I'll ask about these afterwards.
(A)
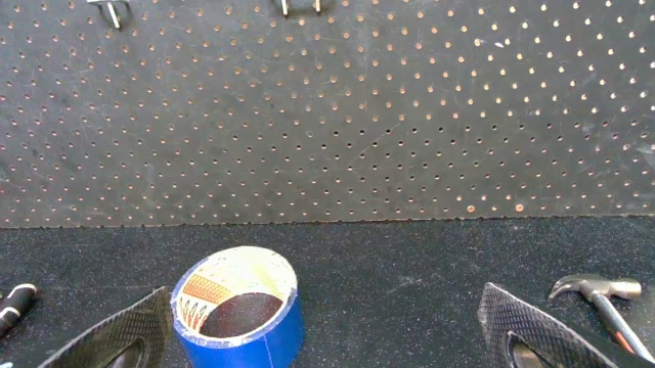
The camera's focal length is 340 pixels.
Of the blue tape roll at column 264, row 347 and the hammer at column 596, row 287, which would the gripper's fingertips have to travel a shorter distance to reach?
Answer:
the blue tape roll
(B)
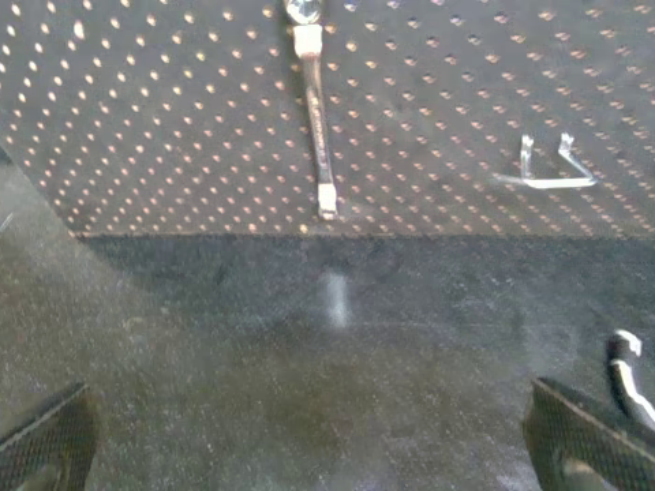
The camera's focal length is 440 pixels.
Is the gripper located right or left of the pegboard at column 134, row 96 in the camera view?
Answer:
right
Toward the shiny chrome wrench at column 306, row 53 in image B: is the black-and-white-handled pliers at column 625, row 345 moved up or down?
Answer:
up
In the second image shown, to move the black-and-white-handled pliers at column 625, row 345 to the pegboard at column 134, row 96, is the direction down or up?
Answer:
up
